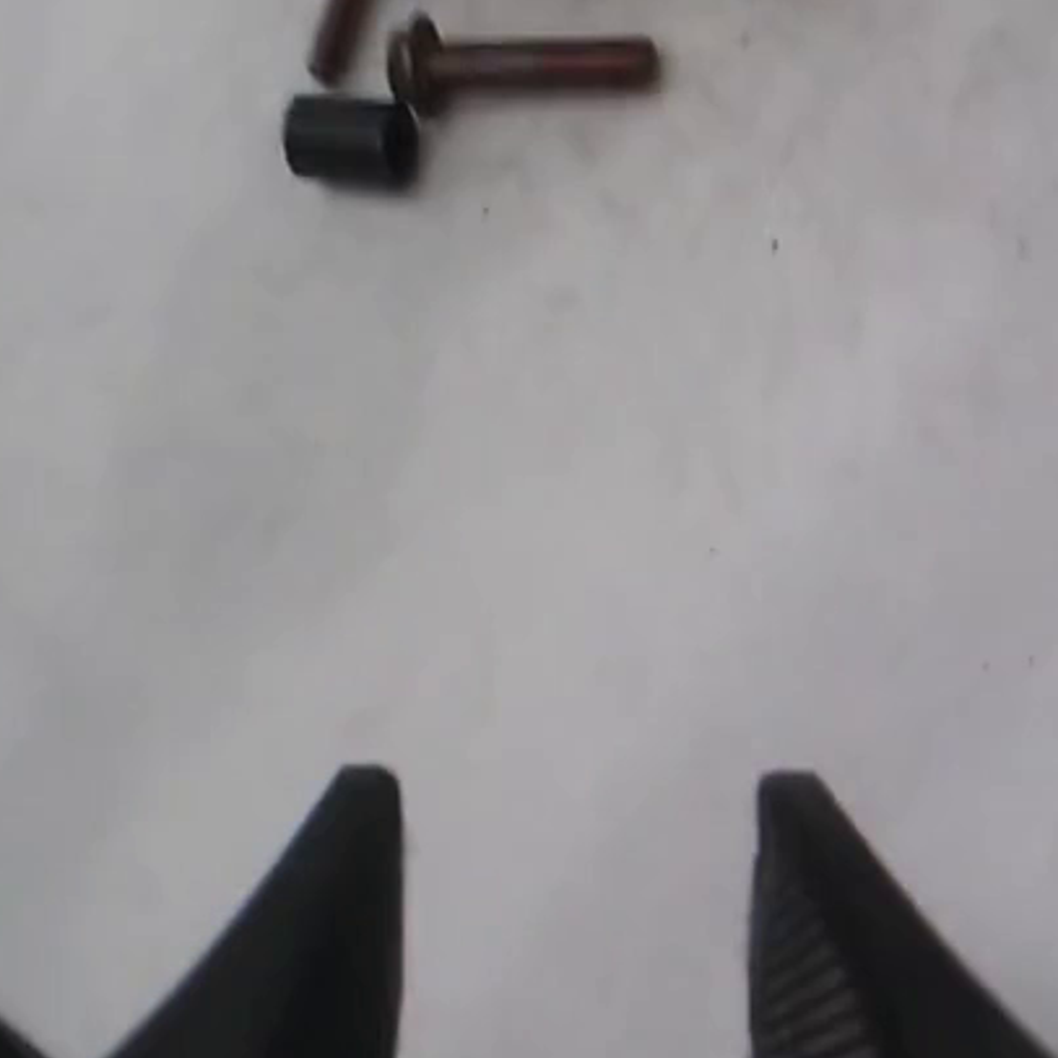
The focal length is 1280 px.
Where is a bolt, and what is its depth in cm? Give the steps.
Pixel: (432, 68)
Endpoints: (387, 60), (648, 87)
Size in pixels = sqrt((648 - 387)^2 + (87 - 60)^2) = 262 px
Real size: about 5.6 cm
Distance from the camera = focal length * real size / size in pixels = 1280 * 5.6 / 262 = 27.4 cm
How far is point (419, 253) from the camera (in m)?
0.273
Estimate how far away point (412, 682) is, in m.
0.267
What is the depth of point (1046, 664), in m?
0.221
